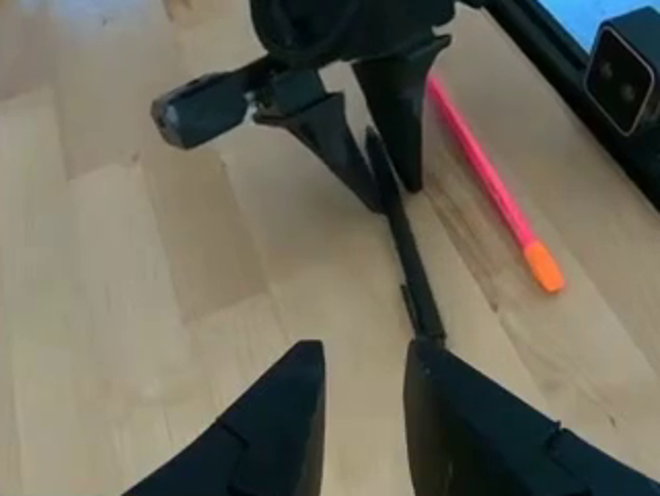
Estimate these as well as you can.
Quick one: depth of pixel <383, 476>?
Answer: ~28.2 cm.
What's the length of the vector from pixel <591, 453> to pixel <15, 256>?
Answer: ~38.1 cm.
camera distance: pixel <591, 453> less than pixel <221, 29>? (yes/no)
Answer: Yes.
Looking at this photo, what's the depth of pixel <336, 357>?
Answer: ~31.6 cm.
